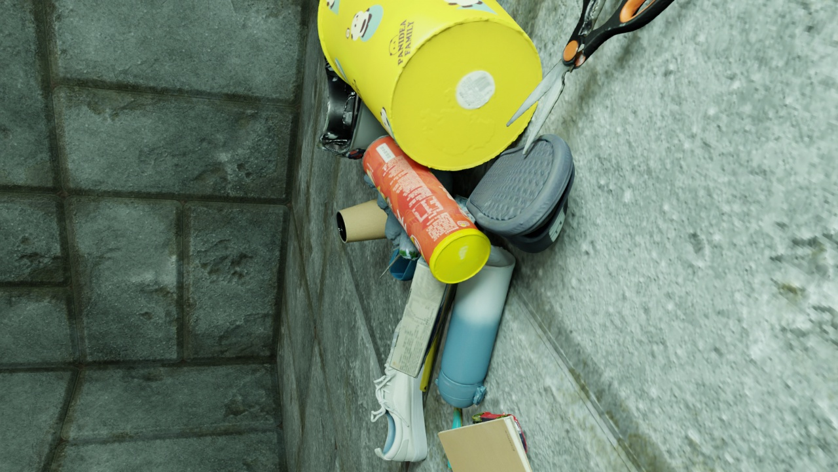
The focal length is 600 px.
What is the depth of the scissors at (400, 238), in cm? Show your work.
Edges: (381, 195), (394, 277)
Actual size parallel to the image plane ≈ 12.8 cm
Size in the image = √((394 − 381)² + (277 − 195)²) = 83 px
Distance = focal length × actual size ÷ size in the image = 600 × 12.8 ÷ 83 = 92.5 cm
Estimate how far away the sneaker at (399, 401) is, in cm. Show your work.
Edges: (398, 325), (409, 462)
Actual size parallel to the image plane ≈ 23.9 cm
Size in the image = √((409 − 398)² + (462 − 325)²) = 137 px
Distance = focal length × actual size ÷ size in the image = 600 × 23.9 ÷ 137 = 104.7 cm
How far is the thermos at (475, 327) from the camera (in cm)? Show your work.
Edges: (493, 246), (455, 407)
Actual size parallel to the image plane ≈ 21.3 cm
Size in the image = √((493 − 455)² + (407 − 246)²) = 165 px
Distance = focal length × actual size ÷ size in the image = 600 × 21.3 ÷ 165 = 77.5 cm
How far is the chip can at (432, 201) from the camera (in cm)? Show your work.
Edges: (366, 150), (473, 276)
Actual size parallel to the image plane ≈ 19.6 cm
Size in the image = √((473 − 366)² + (276 − 150)²) = 165 px
Distance = focal length × actual size ÷ size in the image = 600 × 19.6 ÷ 165 = 71.3 cm
